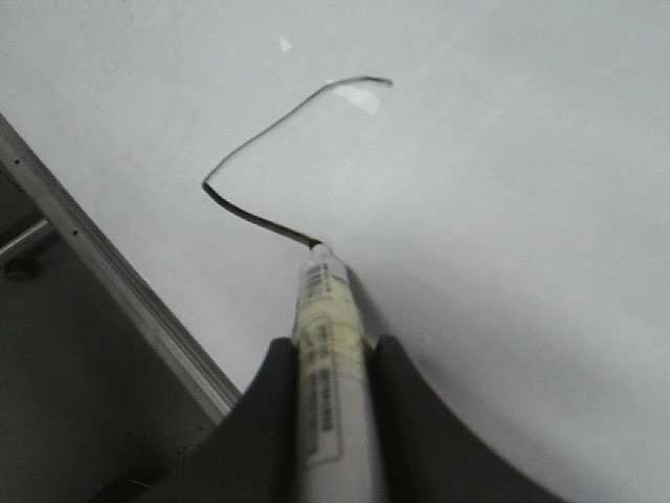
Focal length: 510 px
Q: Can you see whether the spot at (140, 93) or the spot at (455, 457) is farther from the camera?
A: The spot at (140, 93).
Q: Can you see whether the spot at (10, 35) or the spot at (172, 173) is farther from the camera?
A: The spot at (10, 35).
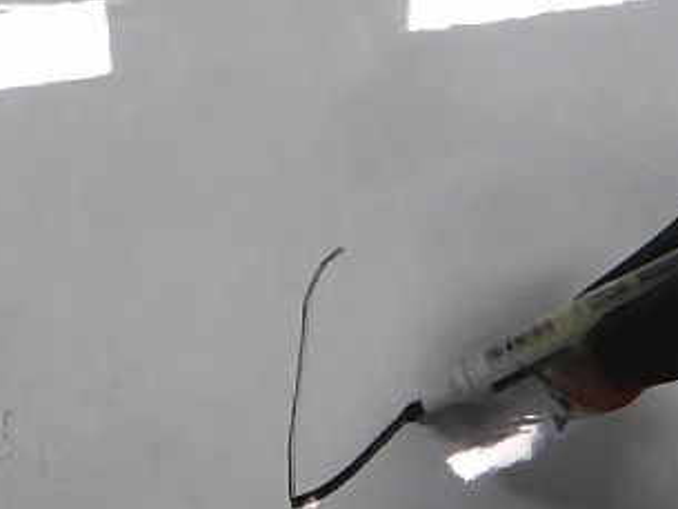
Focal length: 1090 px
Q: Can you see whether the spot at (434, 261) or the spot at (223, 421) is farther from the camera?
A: The spot at (434, 261).
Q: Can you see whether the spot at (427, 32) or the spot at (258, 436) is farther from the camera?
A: The spot at (427, 32).
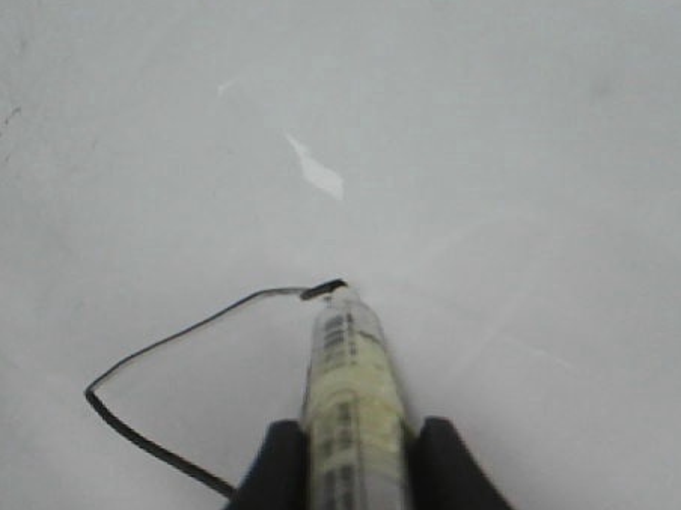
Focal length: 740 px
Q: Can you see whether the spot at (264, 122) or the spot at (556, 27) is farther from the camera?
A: The spot at (264, 122).
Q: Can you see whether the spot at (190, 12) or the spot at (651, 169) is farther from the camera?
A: The spot at (190, 12).
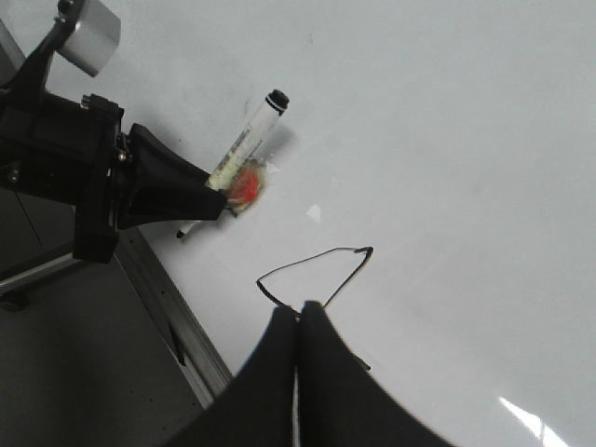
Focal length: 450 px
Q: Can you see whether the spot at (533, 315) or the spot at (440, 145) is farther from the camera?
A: The spot at (440, 145).
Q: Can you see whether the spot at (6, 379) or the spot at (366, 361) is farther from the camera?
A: The spot at (6, 379).
